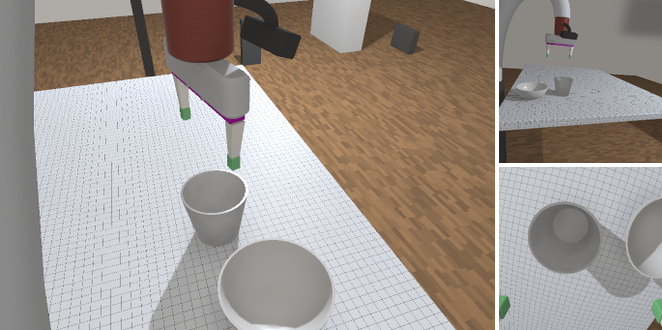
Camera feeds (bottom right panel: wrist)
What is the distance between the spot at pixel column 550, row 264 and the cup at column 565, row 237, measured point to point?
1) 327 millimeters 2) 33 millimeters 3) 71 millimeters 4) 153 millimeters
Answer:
3
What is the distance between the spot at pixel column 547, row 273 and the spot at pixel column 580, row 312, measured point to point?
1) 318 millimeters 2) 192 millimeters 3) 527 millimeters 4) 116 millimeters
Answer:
4
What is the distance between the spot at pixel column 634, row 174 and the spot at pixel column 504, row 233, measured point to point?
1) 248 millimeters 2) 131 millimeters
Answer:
1
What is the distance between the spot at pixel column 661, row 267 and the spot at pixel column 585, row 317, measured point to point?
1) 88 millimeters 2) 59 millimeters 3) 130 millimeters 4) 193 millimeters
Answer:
4
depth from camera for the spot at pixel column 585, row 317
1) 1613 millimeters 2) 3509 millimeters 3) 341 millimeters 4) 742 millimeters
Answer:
3
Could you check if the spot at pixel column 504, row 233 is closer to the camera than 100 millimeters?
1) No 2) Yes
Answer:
1
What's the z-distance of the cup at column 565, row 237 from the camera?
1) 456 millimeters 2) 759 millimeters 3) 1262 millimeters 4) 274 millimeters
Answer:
4
